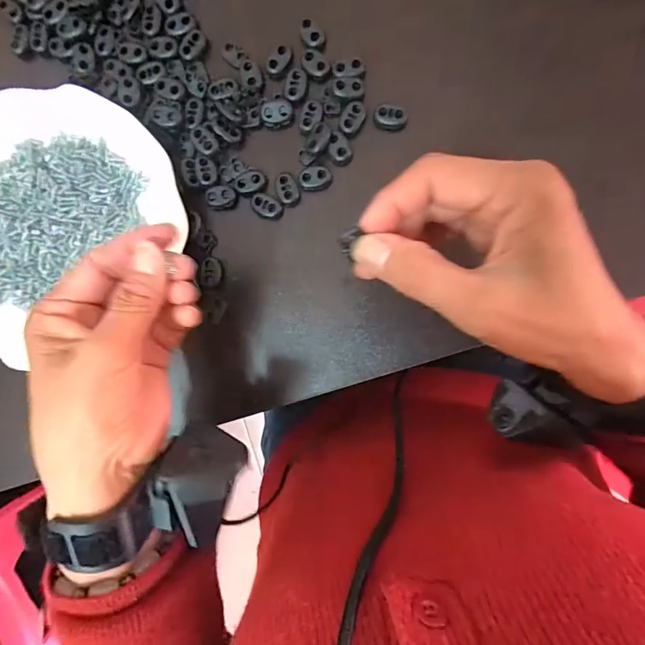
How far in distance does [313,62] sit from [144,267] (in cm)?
17.8

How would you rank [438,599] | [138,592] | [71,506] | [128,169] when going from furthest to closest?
[128,169], [138,592], [71,506], [438,599]

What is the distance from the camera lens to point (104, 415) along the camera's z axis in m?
0.18

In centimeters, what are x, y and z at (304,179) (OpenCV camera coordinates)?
(-1.2, -9.5, 27.4)

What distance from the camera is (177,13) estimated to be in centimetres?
27.6

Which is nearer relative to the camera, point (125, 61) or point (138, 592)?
point (138, 592)

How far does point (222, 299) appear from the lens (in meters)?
0.28

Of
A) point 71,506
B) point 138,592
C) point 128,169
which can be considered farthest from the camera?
point 128,169

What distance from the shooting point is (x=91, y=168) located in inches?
10.87

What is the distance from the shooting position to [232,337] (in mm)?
287

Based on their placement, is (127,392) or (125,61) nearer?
(127,392)

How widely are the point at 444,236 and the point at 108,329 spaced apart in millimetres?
171

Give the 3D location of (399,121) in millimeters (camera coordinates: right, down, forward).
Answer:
(50, -129, 266)

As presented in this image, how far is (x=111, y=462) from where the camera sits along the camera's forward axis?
0.18m

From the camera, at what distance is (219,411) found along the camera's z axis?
286 mm

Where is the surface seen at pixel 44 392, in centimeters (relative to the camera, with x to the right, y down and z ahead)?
(-12.1, 3.0, 18.0)

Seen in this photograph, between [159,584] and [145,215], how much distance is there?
0.22 m

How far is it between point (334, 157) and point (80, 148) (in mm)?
169

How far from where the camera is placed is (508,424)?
0.22 m

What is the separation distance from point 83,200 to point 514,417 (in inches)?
11.82

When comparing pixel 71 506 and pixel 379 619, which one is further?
pixel 71 506

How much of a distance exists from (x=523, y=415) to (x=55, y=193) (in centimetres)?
32.0

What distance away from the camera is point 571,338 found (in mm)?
163
